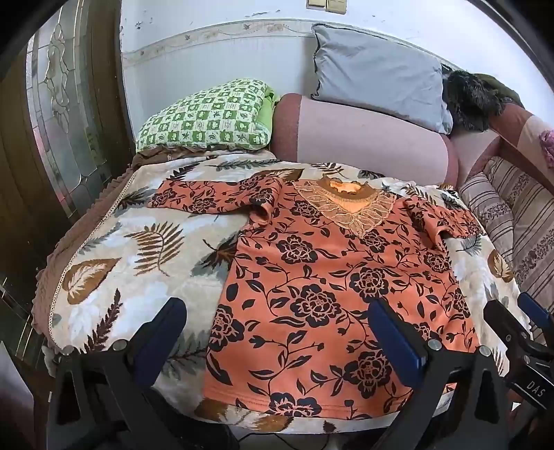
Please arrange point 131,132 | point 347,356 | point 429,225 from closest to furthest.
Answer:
point 347,356, point 429,225, point 131,132

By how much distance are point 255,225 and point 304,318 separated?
0.211 metres

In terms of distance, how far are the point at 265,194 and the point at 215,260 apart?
0.562 feet

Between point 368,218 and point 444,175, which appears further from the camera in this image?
point 444,175

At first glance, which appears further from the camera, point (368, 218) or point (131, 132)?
point (131, 132)

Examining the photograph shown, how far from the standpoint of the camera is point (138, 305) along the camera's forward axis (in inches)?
11.36

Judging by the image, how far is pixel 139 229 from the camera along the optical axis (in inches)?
16.78

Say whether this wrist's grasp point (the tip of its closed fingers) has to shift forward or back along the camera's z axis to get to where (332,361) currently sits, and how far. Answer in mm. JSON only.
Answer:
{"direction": "forward", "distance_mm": 112}

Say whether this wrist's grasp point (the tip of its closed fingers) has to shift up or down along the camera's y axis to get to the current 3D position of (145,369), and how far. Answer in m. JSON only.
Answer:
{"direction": "down", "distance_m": 0.018}

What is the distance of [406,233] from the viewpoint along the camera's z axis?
455 millimetres

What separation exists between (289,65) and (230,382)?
3.568ft

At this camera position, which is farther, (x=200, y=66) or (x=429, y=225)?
(x=200, y=66)

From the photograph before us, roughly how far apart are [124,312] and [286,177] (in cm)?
52.6

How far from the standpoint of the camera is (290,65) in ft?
2.371

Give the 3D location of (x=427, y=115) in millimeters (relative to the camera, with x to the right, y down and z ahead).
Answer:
(643, -520, 615)

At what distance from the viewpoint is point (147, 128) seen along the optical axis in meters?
0.619

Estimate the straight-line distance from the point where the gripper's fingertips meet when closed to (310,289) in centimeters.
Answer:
21.4

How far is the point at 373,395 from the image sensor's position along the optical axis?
199 mm

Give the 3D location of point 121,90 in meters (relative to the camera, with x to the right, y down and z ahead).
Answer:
(-0.849, -0.810, 0.713)

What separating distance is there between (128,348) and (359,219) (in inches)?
19.70

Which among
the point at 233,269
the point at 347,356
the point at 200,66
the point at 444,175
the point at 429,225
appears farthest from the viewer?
the point at 200,66

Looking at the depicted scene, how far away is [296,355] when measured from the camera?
0.254 m

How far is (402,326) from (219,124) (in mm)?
709

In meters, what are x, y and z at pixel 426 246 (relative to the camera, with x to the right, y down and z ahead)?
(0.369, 0.022, 0.427)

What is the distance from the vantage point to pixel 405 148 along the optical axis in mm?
639

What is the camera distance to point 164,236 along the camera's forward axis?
0.410 m

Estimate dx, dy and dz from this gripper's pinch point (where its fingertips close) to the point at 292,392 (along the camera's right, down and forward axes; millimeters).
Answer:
(22, 162, 88)
